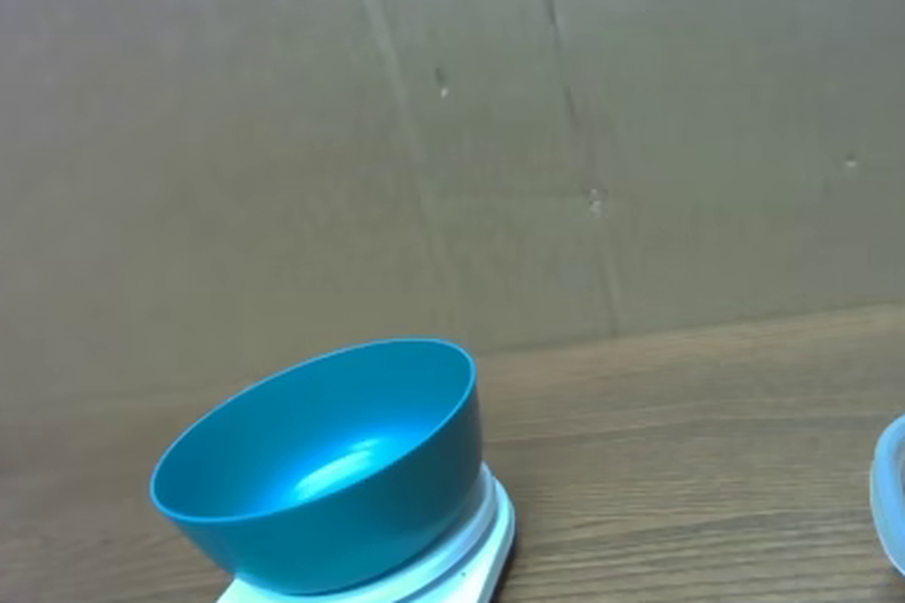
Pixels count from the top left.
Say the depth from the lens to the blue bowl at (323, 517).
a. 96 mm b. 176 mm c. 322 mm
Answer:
c
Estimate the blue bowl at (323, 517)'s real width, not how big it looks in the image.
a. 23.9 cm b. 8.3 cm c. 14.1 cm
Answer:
c
